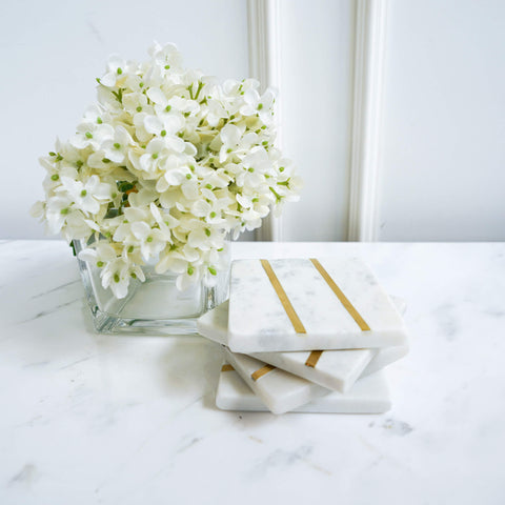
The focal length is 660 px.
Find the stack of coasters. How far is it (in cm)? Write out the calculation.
Pixel: (304, 327)
Edge pixels: (199, 329), (405, 342)
Size in pixels = sqrt((405 - 199)**2 + (342 - 329)**2) = 206 px
Actual size ~ 11.9 cm
Distance from the camera = focal length * actual size / size in pixels = 660 * 11.9 / 206 = 38.1 cm
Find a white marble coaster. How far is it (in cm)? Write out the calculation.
Pixel: (326, 364)
Edge pixels: (200, 332), (402, 356)
Size in pixels = sqrt((402 - 200)**2 + (356 - 332)**2) = 203 px
Actual size ~ 11.3 cm
Distance from the camera = focal length * actual size / size in pixels = 660 * 11.3 / 203 = 36.7 cm
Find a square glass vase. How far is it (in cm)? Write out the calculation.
Pixel: (150, 301)
Edge pixels: (87, 300), (223, 301)
Size in pixels = sqrt((223 - 87)**2 + (301 - 300)**2) = 136 px
Actual size ~ 9.4 cm
Distance from the camera = focal length * actual size / size in pixels = 660 * 9.4 / 136 = 45.6 cm
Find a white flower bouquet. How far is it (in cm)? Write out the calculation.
Pixel: (165, 170)
Edge pixels: (49, 231), (273, 103)
Size in pixels = sqrt((273 - 49)**2 + (231 - 103)**2) = 258 px
Actual size ~ 15.3 cm
Distance from the camera = focal length * actual size / size in pixels = 660 * 15.3 / 258 = 39.1 cm
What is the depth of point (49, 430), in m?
0.37
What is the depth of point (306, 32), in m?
0.60
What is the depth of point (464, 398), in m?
0.39
